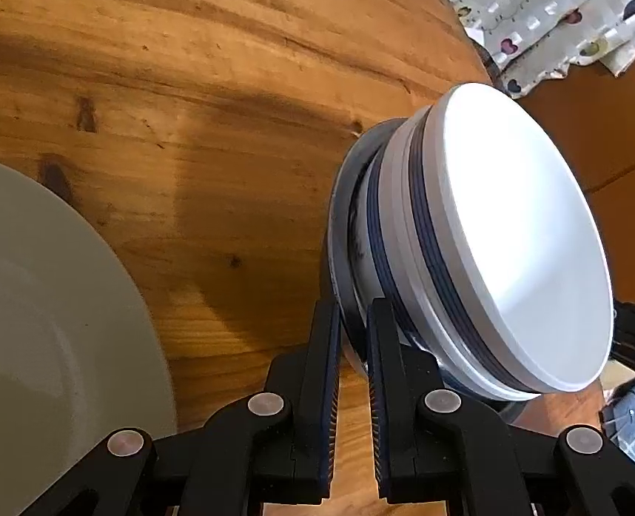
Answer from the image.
Distance of the spot at (x=512, y=0) from the lens (cm)?
83.2 centimeters

Which is further into the scene, the spot at (x=280, y=505) or the spot at (x=138, y=394)?
The spot at (x=280, y=505)

Along the viewing direction, how far away is the spot at (x=276, y=468) (cm)?
7.1 centimeters

In this picture, how far from the camera is the spot at (x=406, y=315) (cm)?
11.9 centimeters

How much farther from the camera is the spot at (x=35, y=97) than the spot at (x=434, y=446) (cm)?
9.1 centimeters

What's the length of the vector from the spot at (x=280, y=505) to the spot at (x=276, y=468) (cm)?
12.3 centimeters

